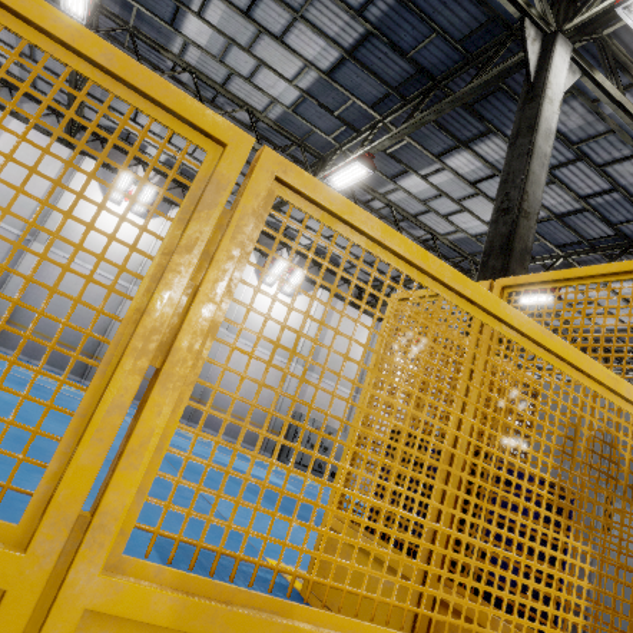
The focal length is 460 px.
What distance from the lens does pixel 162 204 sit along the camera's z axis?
61.5ft

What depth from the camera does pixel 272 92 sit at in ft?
39.3

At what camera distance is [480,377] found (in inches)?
112

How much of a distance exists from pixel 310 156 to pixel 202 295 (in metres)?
14.3

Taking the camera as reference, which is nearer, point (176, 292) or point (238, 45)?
point (176, 292)

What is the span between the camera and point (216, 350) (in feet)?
64.2

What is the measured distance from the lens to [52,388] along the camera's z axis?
9.92m

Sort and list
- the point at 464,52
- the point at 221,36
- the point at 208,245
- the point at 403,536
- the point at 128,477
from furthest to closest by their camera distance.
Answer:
the point at 221,36
the point at 464,52
the point at 403,536
the point at 208,245
the point at 128,477

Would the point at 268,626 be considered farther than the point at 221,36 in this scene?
No

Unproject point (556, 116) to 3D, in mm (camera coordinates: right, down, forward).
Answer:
(3511, -2999, 6857)

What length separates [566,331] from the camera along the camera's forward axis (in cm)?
2082

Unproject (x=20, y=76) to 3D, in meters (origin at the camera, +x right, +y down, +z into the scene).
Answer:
(-11.03, -8.95, 15.05)

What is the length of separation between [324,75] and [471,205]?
6.21 meters

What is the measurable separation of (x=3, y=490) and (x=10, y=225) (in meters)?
18.8

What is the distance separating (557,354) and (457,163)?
12.2 m

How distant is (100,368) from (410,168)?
13.6m

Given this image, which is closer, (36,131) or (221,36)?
(221,36)

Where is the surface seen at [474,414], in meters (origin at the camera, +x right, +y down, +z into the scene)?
(0.88, 0.53, 2.80)

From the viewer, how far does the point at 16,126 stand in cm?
1584

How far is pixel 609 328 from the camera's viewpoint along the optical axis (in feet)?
63.1

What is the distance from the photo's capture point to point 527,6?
7.00 m

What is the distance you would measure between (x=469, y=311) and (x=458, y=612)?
1.72 metres

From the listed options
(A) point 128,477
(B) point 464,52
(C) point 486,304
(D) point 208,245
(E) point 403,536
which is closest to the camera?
(A) point 128,477
